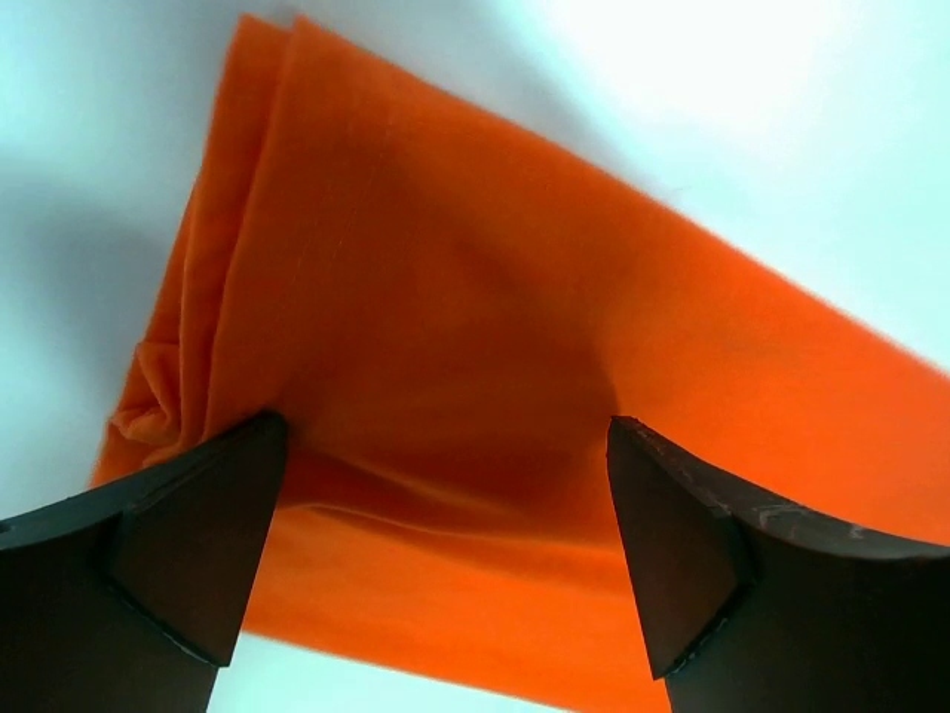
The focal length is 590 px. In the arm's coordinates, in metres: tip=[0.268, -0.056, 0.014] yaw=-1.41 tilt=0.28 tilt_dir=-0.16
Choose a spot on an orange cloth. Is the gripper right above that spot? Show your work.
Orange cloth: pixel (401, 274)
Where the gripper would land: (442, 427)
Offset right in the picture ≈ -0.007 m
Offset up in the picture ≈ 0.044 m
Picture right, in the arm's axes = (cos(yaw), sin(yaw)) = (cos(-1.41), sin(-1.41)) = (0.160, -0.987)
Picture up, in the arm's axes = (-sin(yaw), cos(yaw)) = (0.987, 0.160)
Move = offset right × picture right + offset up × picture up = -0.007 × (0.160, -0.987) + 0.044 × (0.987, 0.160) = (0.042, 0.014) m
Goal = tip + move = (0.268, -0.056) + (0.042, 0.014) = (0.310, -0.042) m
Length of the move = √(0.042² + 0.014²) = 0.044 m
Lined up (within 0.02 m)? 0.044 ≥ 0.02, so no
